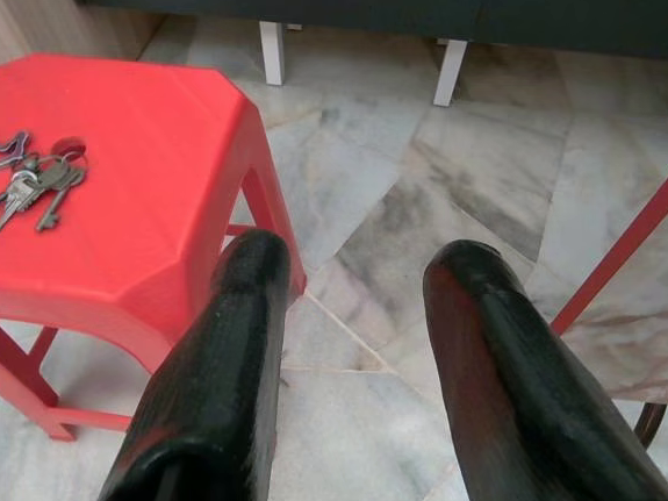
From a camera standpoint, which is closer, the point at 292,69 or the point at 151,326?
the point at 151,326

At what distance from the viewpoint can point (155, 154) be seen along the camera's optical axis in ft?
1.26

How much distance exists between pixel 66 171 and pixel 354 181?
0.65 meters

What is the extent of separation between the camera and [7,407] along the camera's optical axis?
0.69 meters

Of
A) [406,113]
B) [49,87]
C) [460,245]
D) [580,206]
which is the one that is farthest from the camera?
[406,113]

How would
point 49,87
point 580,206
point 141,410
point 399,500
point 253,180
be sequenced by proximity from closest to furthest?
point 141,410
point 49,87
point 253,180
point 399,500
point 580,206

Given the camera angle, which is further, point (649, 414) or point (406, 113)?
point (406, 113)

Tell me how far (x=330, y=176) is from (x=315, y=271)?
22.6cm

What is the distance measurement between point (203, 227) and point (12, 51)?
72.3 centimetres

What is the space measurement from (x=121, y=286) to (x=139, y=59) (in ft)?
3.38

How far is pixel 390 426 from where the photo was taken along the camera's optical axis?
696mm

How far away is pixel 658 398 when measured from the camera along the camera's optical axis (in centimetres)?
46.9

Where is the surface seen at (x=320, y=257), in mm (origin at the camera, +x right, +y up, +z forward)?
(-26, -12, 859)

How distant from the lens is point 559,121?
1.05 metres

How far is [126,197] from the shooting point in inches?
14.08

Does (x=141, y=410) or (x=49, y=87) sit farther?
(x=49, y=87)

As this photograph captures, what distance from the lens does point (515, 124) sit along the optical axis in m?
1.04

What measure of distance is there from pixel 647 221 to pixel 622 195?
75.2 cm

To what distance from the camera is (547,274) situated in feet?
2.74

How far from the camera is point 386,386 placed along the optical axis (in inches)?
28.70

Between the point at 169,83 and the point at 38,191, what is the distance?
15.9cm

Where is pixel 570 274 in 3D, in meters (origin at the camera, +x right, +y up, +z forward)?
(0.416, -0.043, 0.837)

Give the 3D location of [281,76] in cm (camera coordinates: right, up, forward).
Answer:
(-12.2, 40.3, 108.7)
